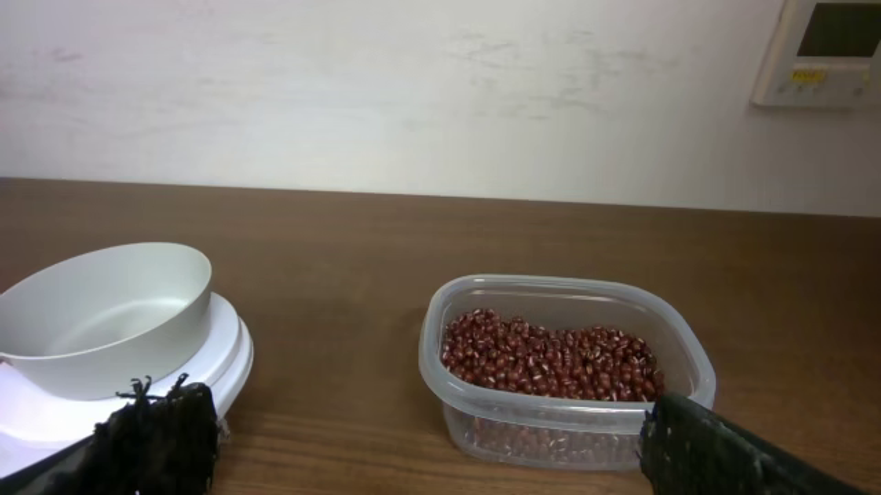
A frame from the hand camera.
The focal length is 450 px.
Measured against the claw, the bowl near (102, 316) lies left.
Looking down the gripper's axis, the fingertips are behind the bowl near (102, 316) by 7.6 inches.
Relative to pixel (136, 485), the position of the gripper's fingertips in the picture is higher.
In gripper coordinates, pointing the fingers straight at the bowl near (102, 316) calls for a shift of 9.5 inches left and 4.2 inches down.
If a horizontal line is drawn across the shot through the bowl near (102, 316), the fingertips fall below it.
